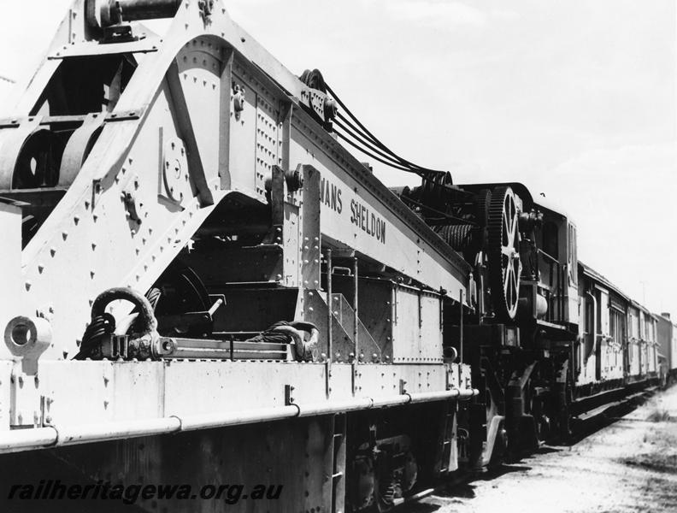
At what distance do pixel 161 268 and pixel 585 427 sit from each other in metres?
18.0

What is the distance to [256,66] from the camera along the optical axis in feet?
21.5

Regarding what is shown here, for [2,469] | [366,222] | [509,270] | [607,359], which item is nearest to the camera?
[2,469]

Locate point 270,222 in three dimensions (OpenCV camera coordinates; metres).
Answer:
(-0.47, -0.24, 6.80)

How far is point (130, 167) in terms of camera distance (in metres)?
5.02

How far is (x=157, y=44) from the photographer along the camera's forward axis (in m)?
5.47

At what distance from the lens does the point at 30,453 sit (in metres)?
4.15

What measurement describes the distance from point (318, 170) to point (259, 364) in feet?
8.10

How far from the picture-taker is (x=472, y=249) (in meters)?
12.8

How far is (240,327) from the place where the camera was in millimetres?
7137

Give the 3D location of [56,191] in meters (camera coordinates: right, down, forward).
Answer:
(-1.40, -0.32, 4.82)

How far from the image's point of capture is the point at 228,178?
20.1ft

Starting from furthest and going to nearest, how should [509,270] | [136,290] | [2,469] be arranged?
[509,270], [136,290], [2,469]

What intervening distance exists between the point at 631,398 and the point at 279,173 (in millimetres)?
26088

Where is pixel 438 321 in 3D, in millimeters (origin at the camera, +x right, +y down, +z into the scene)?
(1074, 690, 10406)

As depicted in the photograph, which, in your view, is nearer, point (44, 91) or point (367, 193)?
point (44, 91)

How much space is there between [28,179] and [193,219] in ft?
3.16

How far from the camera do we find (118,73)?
5648 mm

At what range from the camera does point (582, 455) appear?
16.0 meters

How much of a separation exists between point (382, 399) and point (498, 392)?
627 centimetres

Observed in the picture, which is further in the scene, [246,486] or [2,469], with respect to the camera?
[246,486]

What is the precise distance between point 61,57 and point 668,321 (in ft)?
141

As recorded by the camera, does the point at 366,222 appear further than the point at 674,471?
No
